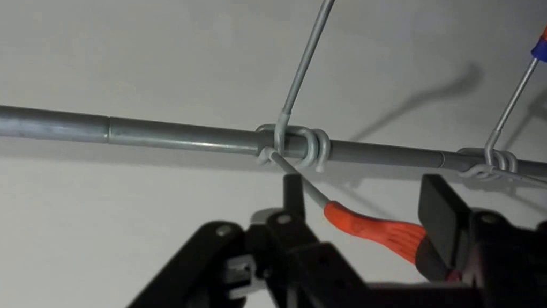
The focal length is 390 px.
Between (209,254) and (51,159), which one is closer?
(209,254)

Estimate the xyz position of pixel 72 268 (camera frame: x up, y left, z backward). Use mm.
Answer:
(-139, 243, -485)

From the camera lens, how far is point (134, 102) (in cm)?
55.8

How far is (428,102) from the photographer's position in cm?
80.5

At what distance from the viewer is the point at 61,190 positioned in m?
0.497

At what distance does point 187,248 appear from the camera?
11.1 cm

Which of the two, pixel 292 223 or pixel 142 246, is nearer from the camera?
pixel 292 223

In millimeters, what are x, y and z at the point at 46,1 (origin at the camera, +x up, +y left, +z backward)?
(199, 296, -536)

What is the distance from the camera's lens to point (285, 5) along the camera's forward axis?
0.695m

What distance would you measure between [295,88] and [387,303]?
34.8 cm

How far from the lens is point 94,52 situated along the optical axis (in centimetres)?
54.8

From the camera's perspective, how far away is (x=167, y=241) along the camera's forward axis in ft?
1.760

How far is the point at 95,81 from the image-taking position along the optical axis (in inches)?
21.32

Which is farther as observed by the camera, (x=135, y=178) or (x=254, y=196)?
(x=254, y=196)

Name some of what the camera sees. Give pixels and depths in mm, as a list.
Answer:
- dark strap (427,259): 219 mm

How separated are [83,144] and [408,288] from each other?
0.508 metres

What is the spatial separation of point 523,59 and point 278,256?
1.110m

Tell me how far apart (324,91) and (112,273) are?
439 mm
